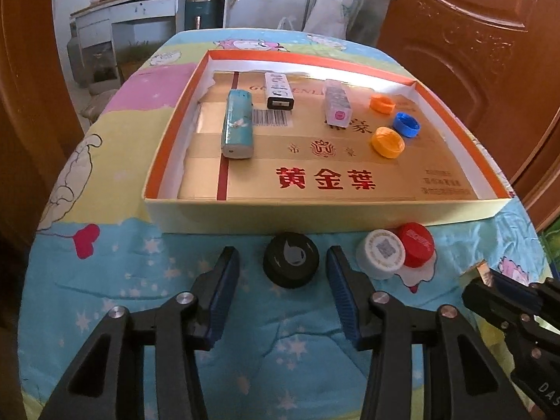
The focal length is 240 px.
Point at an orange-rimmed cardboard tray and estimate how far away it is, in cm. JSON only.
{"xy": [312, 176], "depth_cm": 17.2}
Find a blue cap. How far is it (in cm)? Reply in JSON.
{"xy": [405, 123], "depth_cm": 23.3}
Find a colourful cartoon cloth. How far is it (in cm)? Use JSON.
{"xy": [282, 361], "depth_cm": 9.5}
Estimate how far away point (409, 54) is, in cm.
70.8
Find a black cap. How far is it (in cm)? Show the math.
Position in the image: (291, 256)
Edges: (266, 248), (315, 272)
Apparent size = √((315 − 266)² + (272 − 248)²) = 55 px
True size ≈ 2.9 cm
Distance = focal length × true size / apparent size = 240 × 2.9 / 55 = 12.7 cm
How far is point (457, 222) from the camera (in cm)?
16.4
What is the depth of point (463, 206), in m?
0.14
